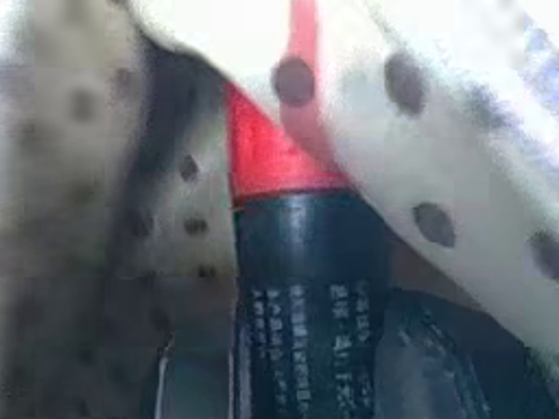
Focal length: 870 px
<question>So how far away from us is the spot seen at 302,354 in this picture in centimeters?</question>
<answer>8.2</answer>
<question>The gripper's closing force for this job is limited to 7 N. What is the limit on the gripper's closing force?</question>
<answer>7 N</answer>
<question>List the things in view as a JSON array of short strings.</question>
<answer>["dark cylindrical object with a printed label", "pale spotted cloth"]</answer>
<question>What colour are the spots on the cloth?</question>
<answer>The spots on the cloth are dark grey.</answer>
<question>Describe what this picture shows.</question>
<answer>A blurry close-up shows a dark cylindrical object with a red upper part and pale printed writing, partly covered by a pale spotted cloth.</answer>
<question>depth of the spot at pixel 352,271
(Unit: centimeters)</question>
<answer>8.2</answer>
